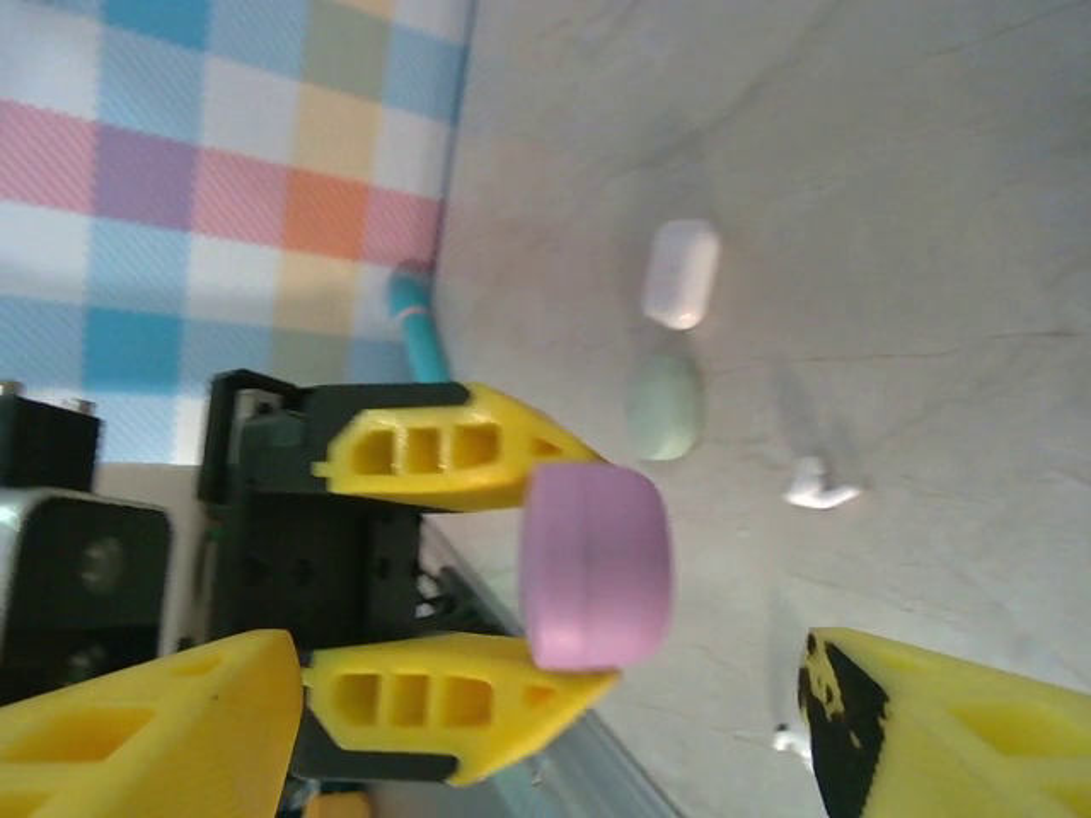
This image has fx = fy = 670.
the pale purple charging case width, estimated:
28 mm.
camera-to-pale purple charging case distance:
121 mm.
